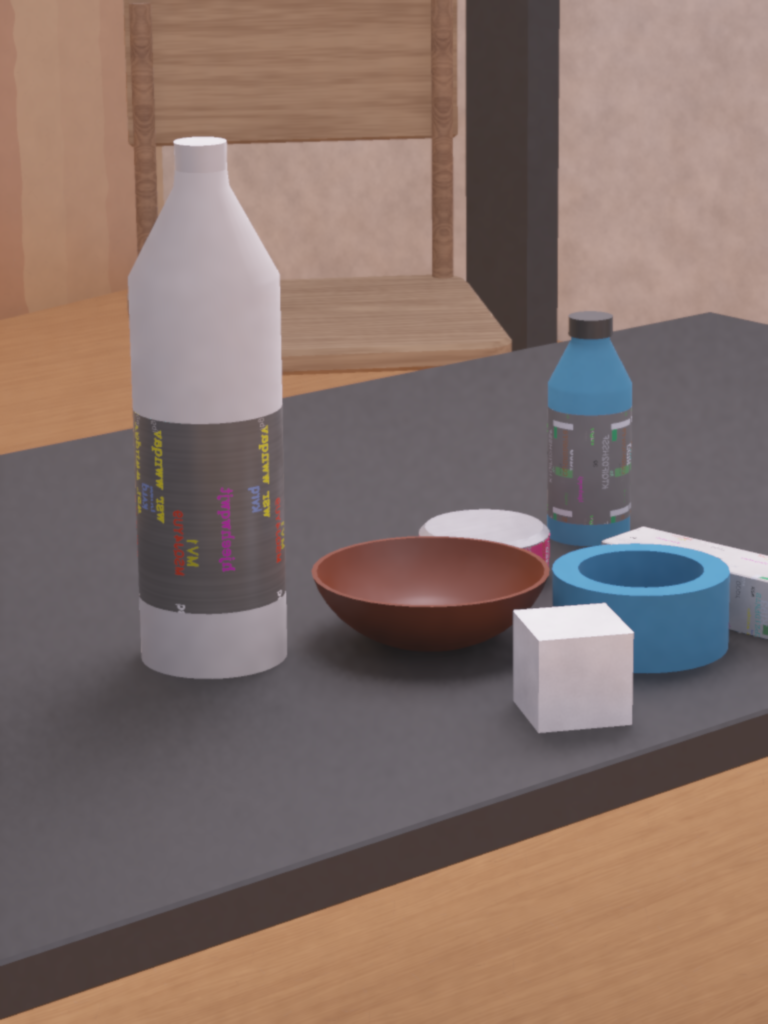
Estimate the distance between the camera and the bottle at (208, 431). Answer in metres. Round it. Number only.
1.6
Depth reading at the bowl at (430, 583) (metres)? Round it. Number only.
1.8
How far does the point at (44, 417) sit from the point at (246, 251) (metres)? Round it. Number only.
3.3
The point at (184, 979) vs the cube at (572, 667), which is nearer the lens?
cube at (572, 667)
Measured from the camera, is the point at (559, 941) farther than the point at (246, 251)? Reply YES or NO.
YES
What is the direct line distance between the bottle at (208, 431) and the bowl at (430, 583) (metres)? Round it. Number only.
0.2
the point at (529, 588) vs the point at (44, 417), which is further away
point at (44, 417)
How long would a straight line from the cube at (572, 667) to the point at (184, 979) be (metres)? Round it. Number only.
1.3
